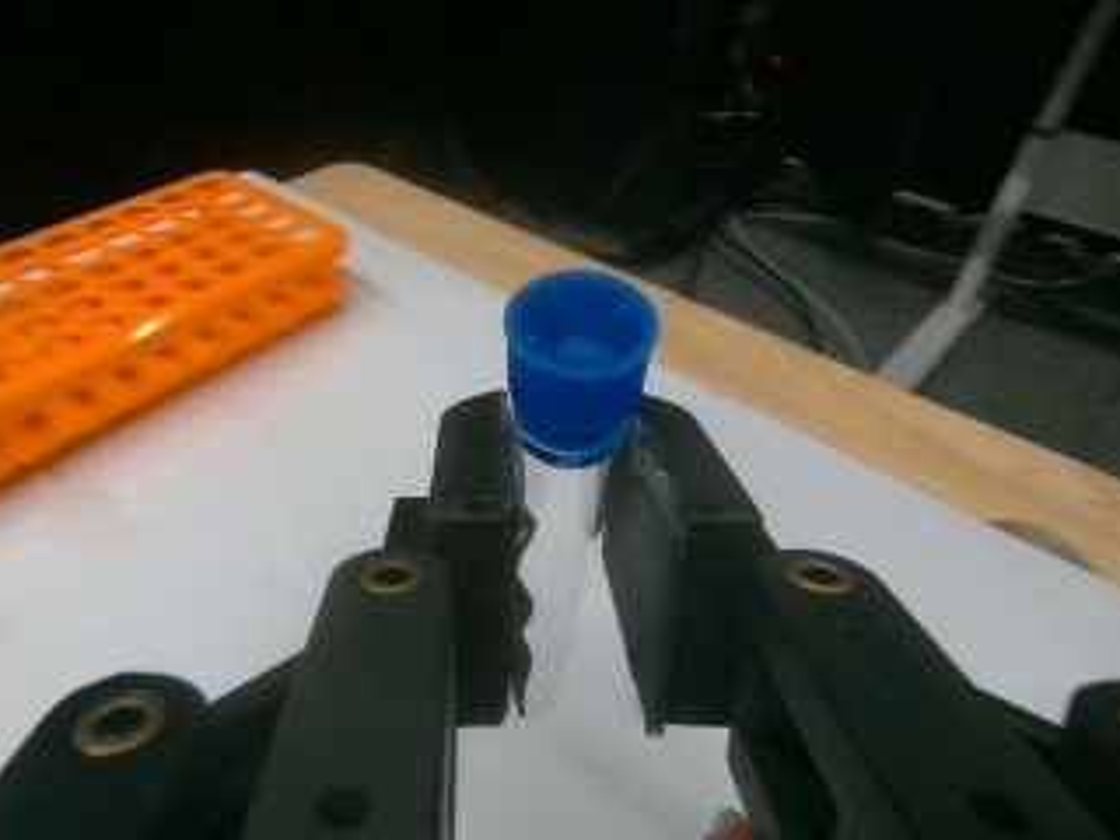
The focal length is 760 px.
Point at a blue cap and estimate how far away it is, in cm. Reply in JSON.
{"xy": [582, 316], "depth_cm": 8.0}
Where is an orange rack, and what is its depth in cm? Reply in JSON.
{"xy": [29, 341], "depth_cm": 33.1}
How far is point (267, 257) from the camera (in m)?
0.388
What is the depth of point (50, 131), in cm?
100.8
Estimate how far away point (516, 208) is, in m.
1.611
